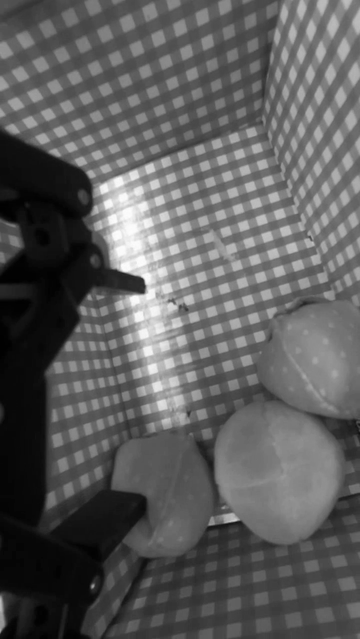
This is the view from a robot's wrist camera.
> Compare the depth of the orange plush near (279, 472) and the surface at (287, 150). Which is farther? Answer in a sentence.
Of the two, the orange plush near (279, 472) and the surface at (287, 150), the farther is the surface at (287, 150).
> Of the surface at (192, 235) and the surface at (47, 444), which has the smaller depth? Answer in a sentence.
Of the surface at (192, 235) and the surface at (47, 444), the camera is closer to the surface at (47, 444).
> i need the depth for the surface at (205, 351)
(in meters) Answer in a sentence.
In camera coordinates, the surface at (205, 351) has a depth of 0.218 metres.
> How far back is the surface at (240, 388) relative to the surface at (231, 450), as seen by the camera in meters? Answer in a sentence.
Taking the surface at (231, 450) as the reference, the surface at (240, 388) is farther away by 0.053 metres.
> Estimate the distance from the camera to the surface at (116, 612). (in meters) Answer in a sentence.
The camera's distance to the surface at (116, 612) comes out to 0.164 metres.
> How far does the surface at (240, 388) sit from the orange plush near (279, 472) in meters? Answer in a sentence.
The actual distance between the orange plush near (279, 472) and the surface at (240, 388) is close to 0.069 metres.
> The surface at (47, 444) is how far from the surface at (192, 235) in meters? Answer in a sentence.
The distance of the surface at (192, 235) from the surface at (47, 444) is about 0.162 metres.
